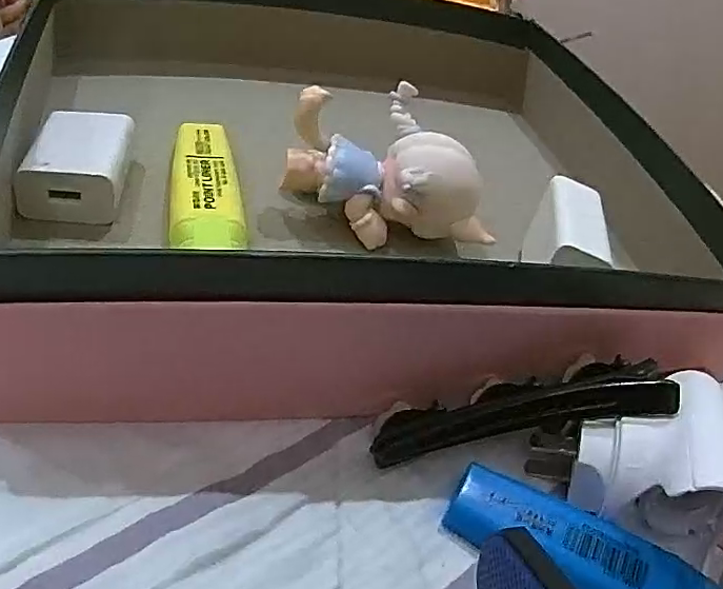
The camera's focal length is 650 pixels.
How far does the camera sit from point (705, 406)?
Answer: 17.4cm
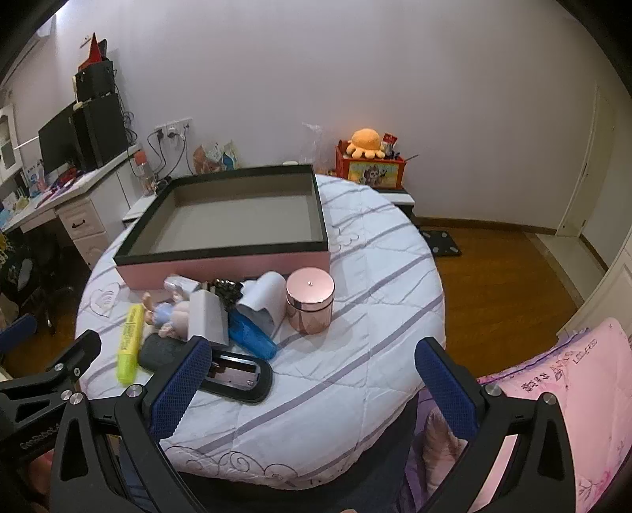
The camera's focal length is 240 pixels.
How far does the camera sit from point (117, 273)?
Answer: 29.9cm
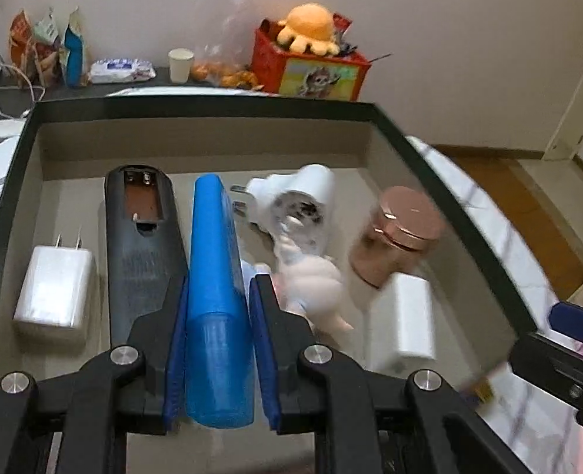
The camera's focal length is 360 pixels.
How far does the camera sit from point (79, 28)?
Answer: 77.5cm
